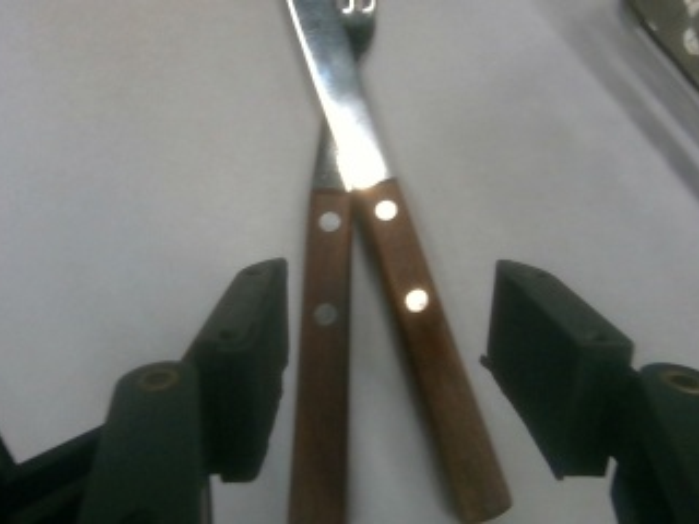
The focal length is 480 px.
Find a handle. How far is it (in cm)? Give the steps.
Pixel: (457, 426)
Edges: (411, 358), (452, 345)
Size in pixels = √((452 - 411)² + (358 - 345)²) = 43 px
Actual size ≈ 1.2 cm
Depth = focal length · actual size / size in pixels = 480 · 1.2 / 43 = 13.4 cm
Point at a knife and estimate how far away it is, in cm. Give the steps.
Pixel: (381, 208)
Edges: (378, 263), (419, 249)
Size in pixels = √((419 - 378)² + (263 - 249)²) = 43 px
Actual size ≈ 1.3 cm
Depth = focal length · actual size / size in pixels = 480 · 1.3 / 43 = 14.5 cm
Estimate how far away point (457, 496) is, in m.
0.128
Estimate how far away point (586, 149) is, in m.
0.155
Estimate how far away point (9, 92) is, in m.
0.154
